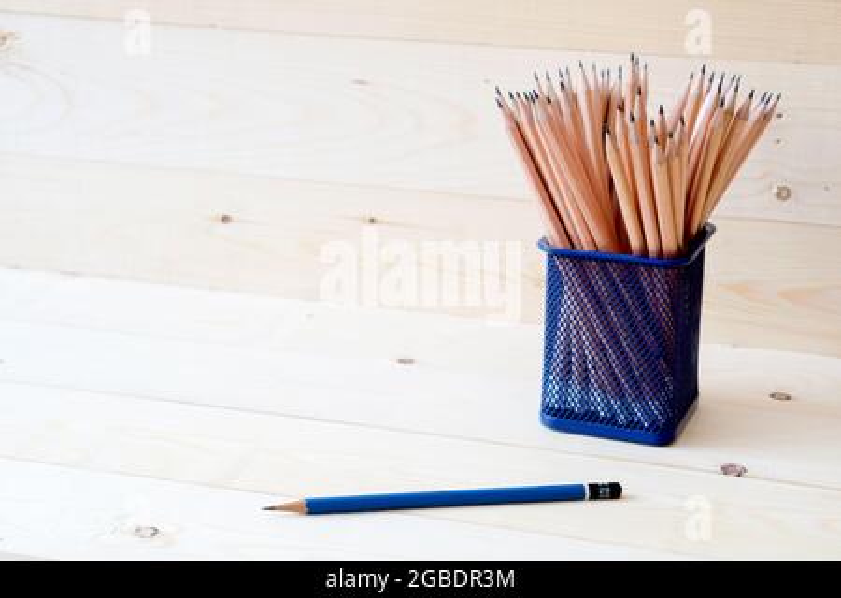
depth of the bunch of pencils
[millimeters]
From where the picture was taken, the bunch of pencils is about 1077 millimeters away.
Let me know whether the blue pencil near <451, 498> is farther from the camera than 2000 millimeters.
no
Along the viewing direction, how far away is the blue mesh pencil holder near <621, 342> in millimeters?
Relative to the camera, the blue mesh pencil holder near <621, 342> sits at a depth of 1124 millimeters.
What's the z-distance of point <812, 270> from the camera in millimeters?
As far as I can tell, point <812, 270> is 1255 millimeters from the camera.
